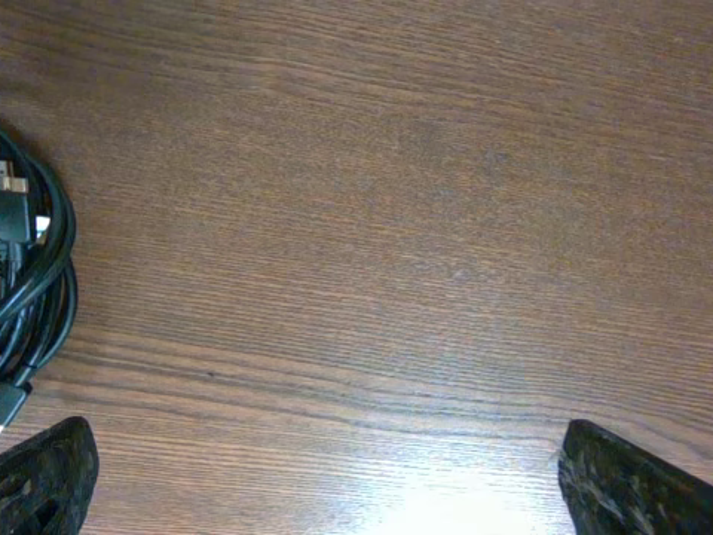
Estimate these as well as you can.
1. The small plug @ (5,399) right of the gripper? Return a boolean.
false
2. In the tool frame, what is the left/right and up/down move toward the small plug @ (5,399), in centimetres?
Left by 15.1cm, then down by 7.7cm.
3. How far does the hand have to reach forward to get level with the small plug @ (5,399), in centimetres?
About 10.2cm.
